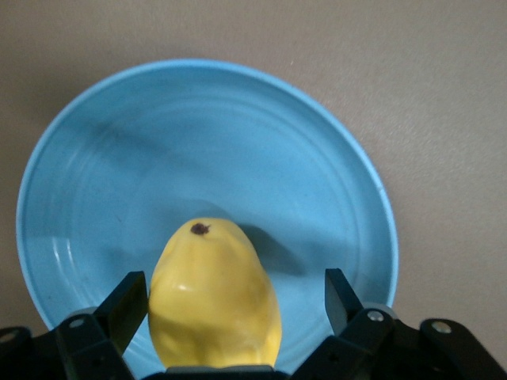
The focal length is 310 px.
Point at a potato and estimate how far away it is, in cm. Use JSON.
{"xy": [215, 301], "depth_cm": 13.0}
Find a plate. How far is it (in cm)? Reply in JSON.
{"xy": [301, 175], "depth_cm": 15.5}
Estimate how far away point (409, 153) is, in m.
0.152
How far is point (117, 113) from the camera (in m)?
0.152
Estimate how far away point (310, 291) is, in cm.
16.4
